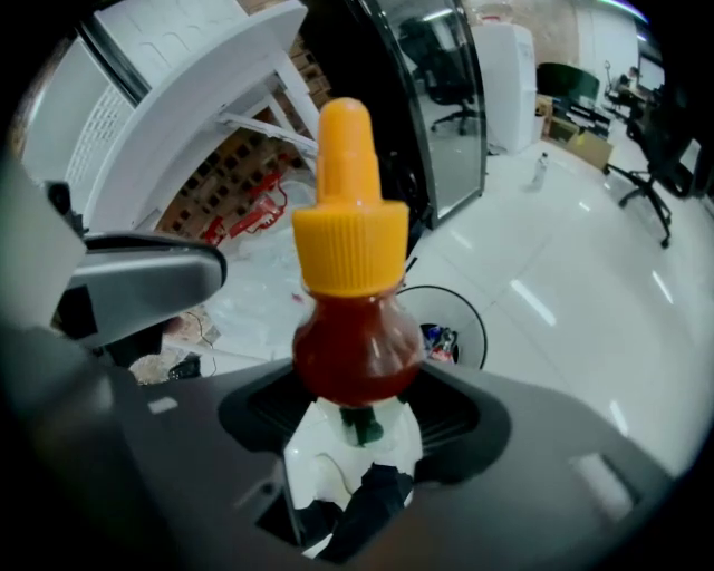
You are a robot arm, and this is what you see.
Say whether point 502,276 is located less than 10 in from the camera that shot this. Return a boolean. false
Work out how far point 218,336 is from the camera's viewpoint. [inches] Estimated at 40.9 in.
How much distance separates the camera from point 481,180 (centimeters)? Looks like 61.9 cm.
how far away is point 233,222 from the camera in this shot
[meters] That's 0.680 m.
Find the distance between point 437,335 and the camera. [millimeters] Roughly 481 mm from the viewpoint.
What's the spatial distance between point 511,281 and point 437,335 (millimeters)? roughly 348 mm
